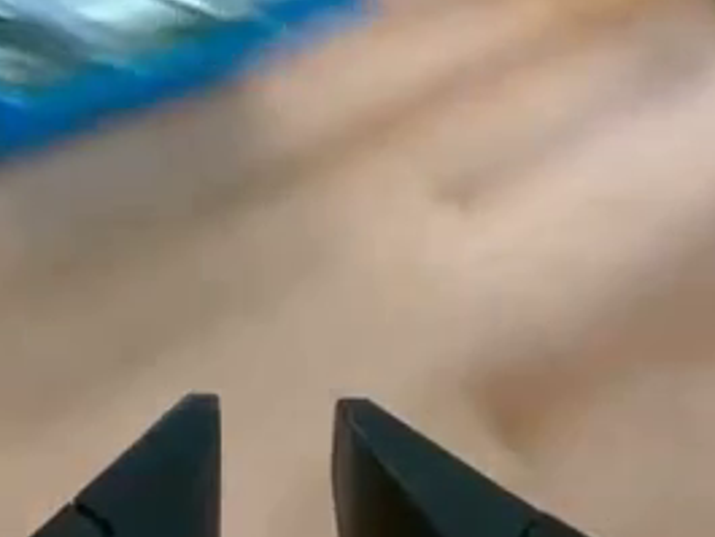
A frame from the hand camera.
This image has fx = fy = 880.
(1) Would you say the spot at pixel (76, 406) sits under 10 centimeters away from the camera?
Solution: Nope.
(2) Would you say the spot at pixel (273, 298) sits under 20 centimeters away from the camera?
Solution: Nope.
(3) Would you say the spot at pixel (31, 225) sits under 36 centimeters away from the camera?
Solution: Yep.
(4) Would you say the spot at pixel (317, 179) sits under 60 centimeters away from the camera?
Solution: Yep.
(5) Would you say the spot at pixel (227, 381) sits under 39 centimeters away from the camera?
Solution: Yep.
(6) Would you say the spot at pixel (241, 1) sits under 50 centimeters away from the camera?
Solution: Yep.
